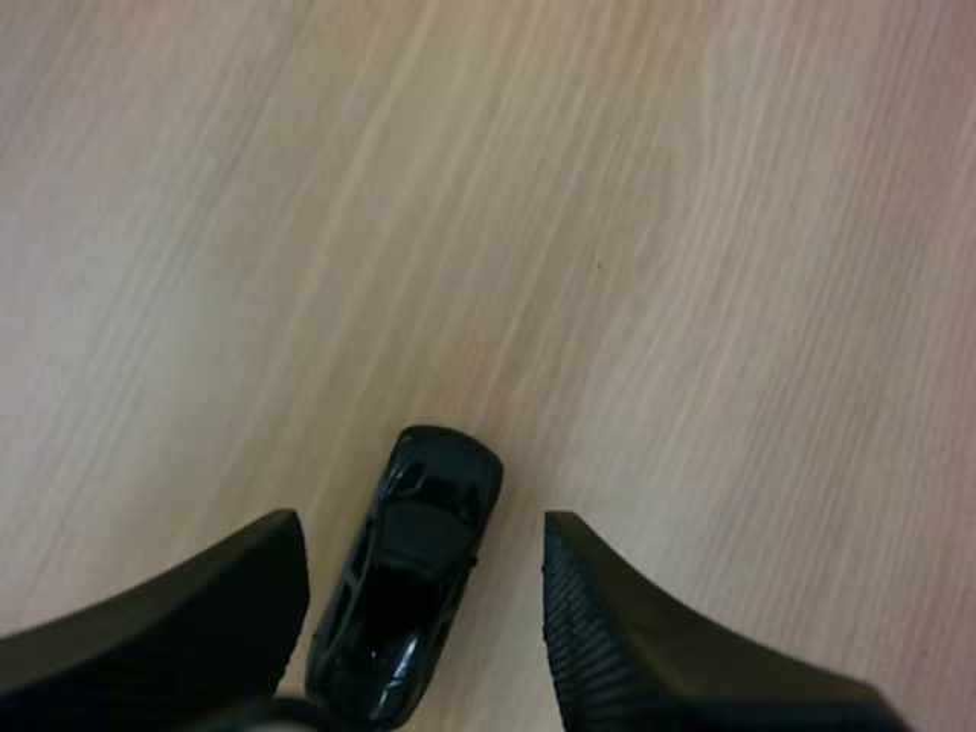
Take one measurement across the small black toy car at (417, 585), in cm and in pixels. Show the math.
Real span ≈ 2.7 cm
Endpoints: (349, 556), (460, 603)
Span in pixels = sqrt((460 - 349)^2 + (603 - 556)^2) = 121 px
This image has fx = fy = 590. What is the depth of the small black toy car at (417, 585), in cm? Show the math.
Distance = focal length * real span / span in pixels = 590 * 2.7 / 121 = 13.2 cm
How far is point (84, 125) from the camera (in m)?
0.146
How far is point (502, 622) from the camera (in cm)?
15.0
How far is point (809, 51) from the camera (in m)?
0.170
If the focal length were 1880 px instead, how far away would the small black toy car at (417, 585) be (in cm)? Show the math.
Distance = focal length * real span / span in pixels = 1880 * 2.7 / 121 = 42.0 cm
